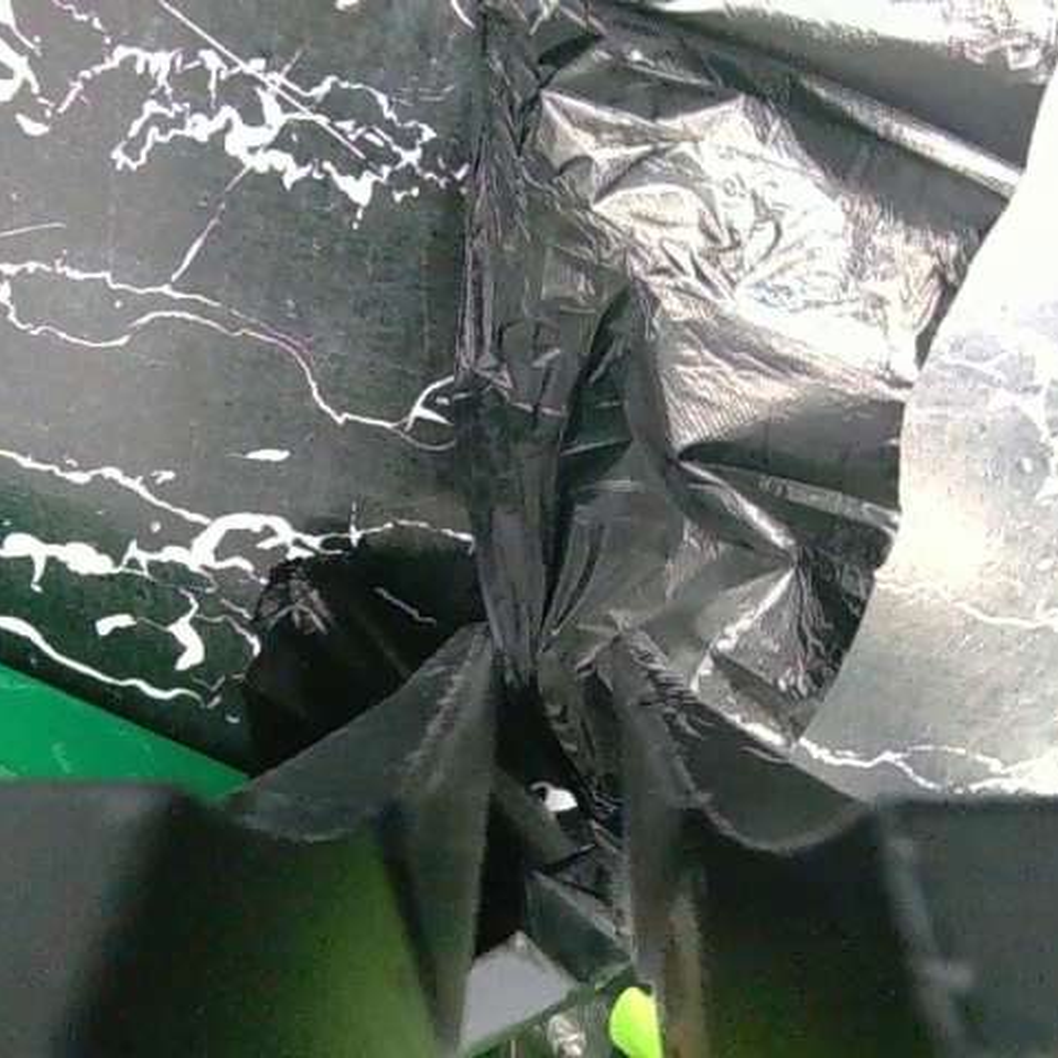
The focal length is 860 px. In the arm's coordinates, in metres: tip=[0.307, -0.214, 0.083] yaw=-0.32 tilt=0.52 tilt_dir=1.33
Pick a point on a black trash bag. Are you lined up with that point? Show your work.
Black trash bag: pixel (719, 241)
Going straight down, the gripper lands at: (568, 518)
Error right in the image ≈ 0.033 m
Error up in the image ≈ 0.067 m
Image right, in the arm's axes = (cos(yaw), sin(yaw)) = (cos(-0.32), sin(-0.32)) = (0.949, -0.315)
Image up, in the arm's axes = (-sin(yaw), cos(yaw)) = (0.315, 0.949)
Move = error right × image right + error up × image up = 0.033 × (0.949, -0.315) + 0.067 × (0.315, 0.949) = (0.052, 0.053) m
Goal = tip + move = (0.307, -0.214) + (0.052, 0.053) = (0.359, -0.161) m
Length of the move = √(0.052² + 0.053²) = 0.074 m
Lined up (within 0.02 m)? 0.074 ≥ 0.02, so no
